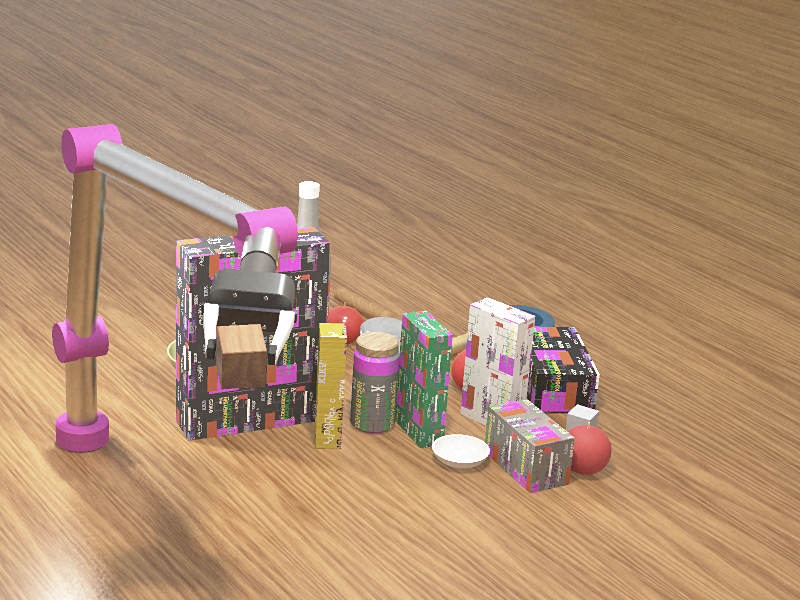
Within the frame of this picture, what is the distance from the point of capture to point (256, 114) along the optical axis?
360.7cm

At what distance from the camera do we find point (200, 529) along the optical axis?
193.1 centimetres

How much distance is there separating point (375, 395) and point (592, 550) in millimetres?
401

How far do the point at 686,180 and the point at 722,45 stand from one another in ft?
4.429

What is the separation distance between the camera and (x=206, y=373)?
2.108 m

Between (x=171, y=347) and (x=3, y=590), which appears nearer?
(x=3, y=590)

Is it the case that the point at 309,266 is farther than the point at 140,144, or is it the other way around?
the point at 140,144

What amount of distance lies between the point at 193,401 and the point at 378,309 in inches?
20.05

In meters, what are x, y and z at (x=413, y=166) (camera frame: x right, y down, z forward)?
(0.030, -0.293, 3.323)

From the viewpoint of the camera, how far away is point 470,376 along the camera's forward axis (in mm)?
2230

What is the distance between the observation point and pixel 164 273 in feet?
8.814

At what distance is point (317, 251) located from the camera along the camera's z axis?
6.902ft

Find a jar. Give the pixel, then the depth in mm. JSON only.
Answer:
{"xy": [375, 382], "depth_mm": 2153}

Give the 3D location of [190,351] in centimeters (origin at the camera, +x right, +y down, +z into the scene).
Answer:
(-28.8, 7.1, 208.4)

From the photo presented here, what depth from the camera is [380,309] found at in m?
2.539

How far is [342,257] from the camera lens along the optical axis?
280.9 centimetres

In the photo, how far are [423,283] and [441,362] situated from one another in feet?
2.012
